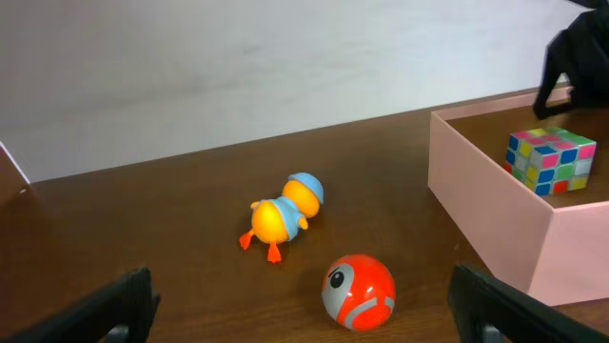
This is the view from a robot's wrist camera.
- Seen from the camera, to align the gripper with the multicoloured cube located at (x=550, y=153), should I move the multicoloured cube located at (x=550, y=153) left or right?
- Left.
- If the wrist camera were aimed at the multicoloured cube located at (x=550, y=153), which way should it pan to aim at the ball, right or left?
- Left.
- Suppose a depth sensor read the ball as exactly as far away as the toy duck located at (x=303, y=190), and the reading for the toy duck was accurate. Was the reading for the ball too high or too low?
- Too high.
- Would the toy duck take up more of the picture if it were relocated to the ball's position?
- Yes.
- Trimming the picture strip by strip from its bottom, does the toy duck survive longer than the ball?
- Yes.
